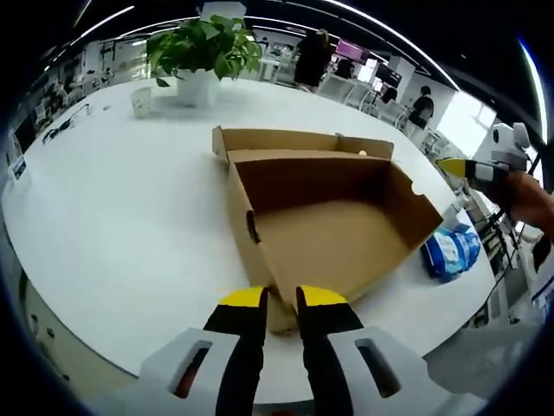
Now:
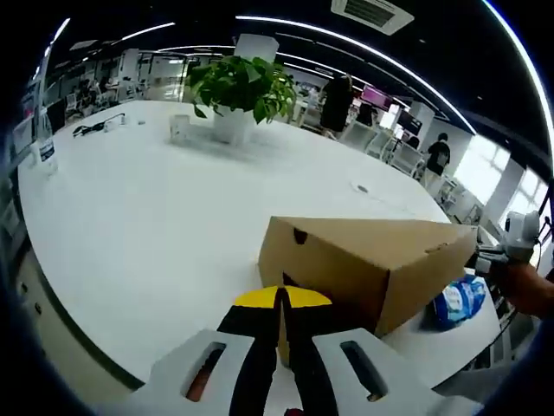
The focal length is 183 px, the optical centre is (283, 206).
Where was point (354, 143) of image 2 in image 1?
[331, 95]
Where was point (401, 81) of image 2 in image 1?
[378, 36]
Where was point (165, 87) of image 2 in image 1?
[131, 70]
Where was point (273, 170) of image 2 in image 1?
[243, 125]
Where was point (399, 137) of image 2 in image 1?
[378, 89]
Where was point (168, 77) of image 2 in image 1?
[133, 59]
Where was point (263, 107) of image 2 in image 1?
[225, 63]
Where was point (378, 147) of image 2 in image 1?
[357, 100]
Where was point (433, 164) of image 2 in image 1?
[415, 117]
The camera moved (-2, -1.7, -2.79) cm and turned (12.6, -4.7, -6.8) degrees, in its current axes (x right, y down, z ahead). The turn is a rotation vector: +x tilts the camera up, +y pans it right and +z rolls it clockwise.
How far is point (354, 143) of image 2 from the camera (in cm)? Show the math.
Match in image 1: (331, 95)
Lens distortion: too large to triangulate
Depth by eye ≈ 205.6 cm
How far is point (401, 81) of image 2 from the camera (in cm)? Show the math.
Match in image 1: (378, 36)
Lens distortion: too large to triangulate
Depth by eye ≈ 373.5 cm
